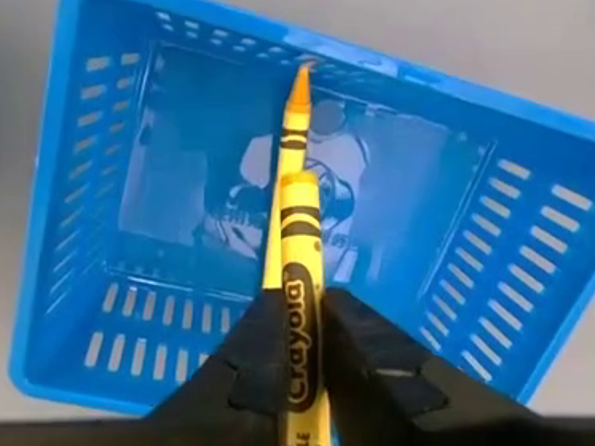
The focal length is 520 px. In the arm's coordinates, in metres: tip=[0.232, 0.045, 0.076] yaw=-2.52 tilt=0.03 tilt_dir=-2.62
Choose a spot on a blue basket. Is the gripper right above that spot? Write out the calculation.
Blue basket: pixel (543, 219)
Where the gripper would land: (280, 204)
Gap right in the image ≈ 0.079 m
Gap up in the image ≈ 0.004 m
Image right, in the arm's axes = (cos(yaw), sin(yaw)) = (cos(-2.52), sin(-2.52)) = (-0.813, -0.582)
Image up, in the arm's axes = (-sin(yaw), cos(yaw)) = (0.582, -0.813)
Move = gap right × image right + gap up × image up = 0.079 × (-0.813, -0.582) + 0.004 × (0.582, -0.813) = (-0.062, -0.049) m
New position = tip + move = (0.232, 0.045) + (-0.062, -0.049) = (0.170, -0.004) m
Distance to move = √((-0.062)² + (-0.049)²) = 0.079 m
Lined up (within 0.02 m)? 0.079 ≥ 0.02, so no
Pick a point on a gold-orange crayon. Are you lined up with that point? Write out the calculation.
Gold-orange crayon: pixel (291, 273)
Where the gripper would land: (280, 204)
Gap right in the image ≈ -0.004 m
Gap up in the image ≈ 0.012 m, ignoring height (the point only appears below the landing spot because of the viewpoint)
Image right, in the arm's axes = (cos(yaw), sin(yaw)) = (cos(-2.52), sin(-2.52)) = (-0.813, -0.582)
Image up, in the arm's axes = (-sin(yaw), cos(yaw)) = (0.582, -0.813)
Move = gap right × image right + gap up × image up = -0.004 × (-0.813, -0.582) + 0.012 × (0.582, -0.813) = (0.010, -0.007) m
New position = tip + move = (0.232, 0.045) + (0.010, -0.007) = (0.242, 0.038) m
Distance to move = √(0.010² + (-0.007)²) = 0.012 m
Lined up (within 0.02 m)? 0.012 < 0.02, so yes
